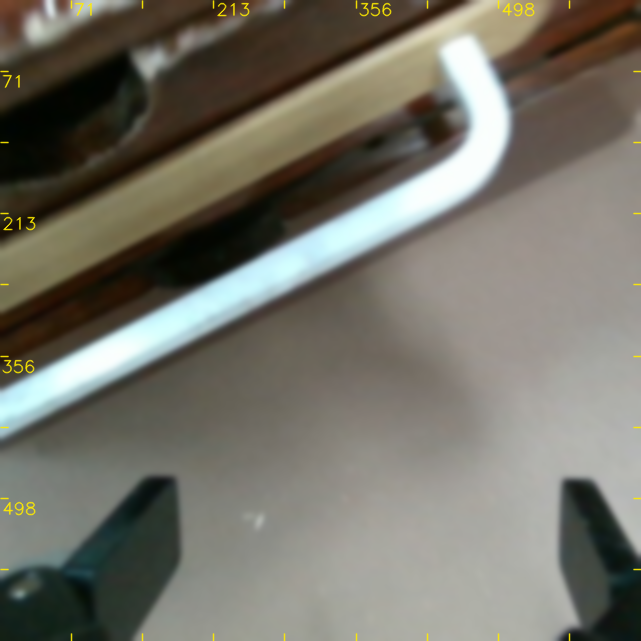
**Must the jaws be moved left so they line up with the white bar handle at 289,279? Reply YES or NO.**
YES

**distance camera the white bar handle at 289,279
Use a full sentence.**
From where the picture was taken, the white bar handle at 289,279 is about 142 millimetres away.

